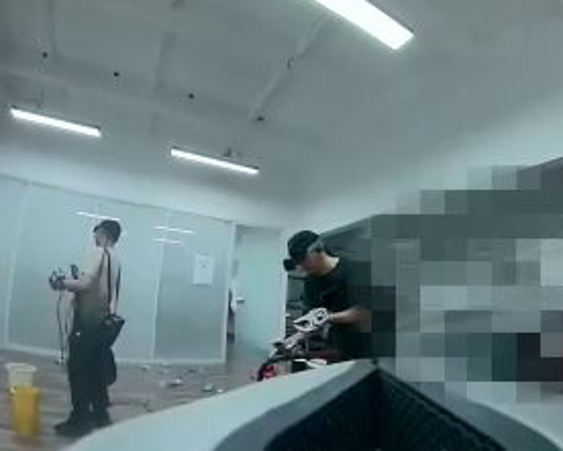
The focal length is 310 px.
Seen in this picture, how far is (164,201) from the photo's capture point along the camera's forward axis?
17.170 ft

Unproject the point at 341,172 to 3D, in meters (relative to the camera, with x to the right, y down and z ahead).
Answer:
(0.906, -0.823, 4.652)

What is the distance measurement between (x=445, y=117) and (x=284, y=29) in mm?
2001

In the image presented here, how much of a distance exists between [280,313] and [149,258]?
2.438 m

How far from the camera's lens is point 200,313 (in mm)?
5126

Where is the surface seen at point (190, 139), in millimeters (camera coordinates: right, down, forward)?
(-1601, -1453, 5350)

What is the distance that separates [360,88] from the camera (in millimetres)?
3597

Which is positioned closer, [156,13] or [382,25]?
[382,25]

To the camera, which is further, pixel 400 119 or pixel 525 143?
pixel 400 119

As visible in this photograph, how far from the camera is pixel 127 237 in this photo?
491.2cm

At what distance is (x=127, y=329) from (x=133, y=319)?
7.02 inches

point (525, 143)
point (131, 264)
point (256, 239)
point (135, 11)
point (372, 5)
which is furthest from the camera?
point (256, 239)

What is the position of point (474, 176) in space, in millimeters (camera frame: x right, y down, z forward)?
(1796, -468, 2503)

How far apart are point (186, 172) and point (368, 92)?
3360 mm

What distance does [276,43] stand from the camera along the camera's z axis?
10.620ft

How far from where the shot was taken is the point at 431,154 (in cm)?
303.9

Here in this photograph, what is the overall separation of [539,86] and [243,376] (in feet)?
16.120

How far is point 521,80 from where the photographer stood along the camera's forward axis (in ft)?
6.710

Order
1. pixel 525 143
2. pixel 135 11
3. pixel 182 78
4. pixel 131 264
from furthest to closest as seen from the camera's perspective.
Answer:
pixel 131 264 → pixel 182 78 → pixel 135 11 → pixel 525 143

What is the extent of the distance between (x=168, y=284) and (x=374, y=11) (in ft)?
15.456

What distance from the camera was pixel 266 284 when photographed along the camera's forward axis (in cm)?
572.9

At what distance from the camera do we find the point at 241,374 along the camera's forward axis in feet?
14.281

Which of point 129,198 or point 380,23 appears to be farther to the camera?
point 129,198
